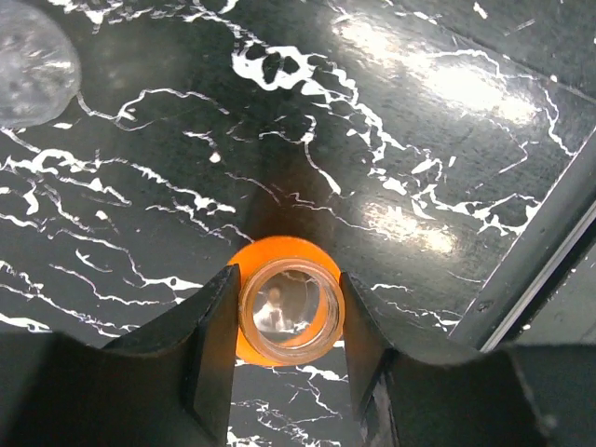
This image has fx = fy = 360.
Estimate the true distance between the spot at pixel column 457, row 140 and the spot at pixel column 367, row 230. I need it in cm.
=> 7.6
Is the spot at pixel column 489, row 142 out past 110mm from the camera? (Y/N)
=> Y
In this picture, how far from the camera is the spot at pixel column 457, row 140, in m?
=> 0.209
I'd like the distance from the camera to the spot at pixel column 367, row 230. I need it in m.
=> 0.235
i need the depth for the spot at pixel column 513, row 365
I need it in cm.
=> 3.5
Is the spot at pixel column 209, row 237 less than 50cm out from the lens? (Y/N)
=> Y
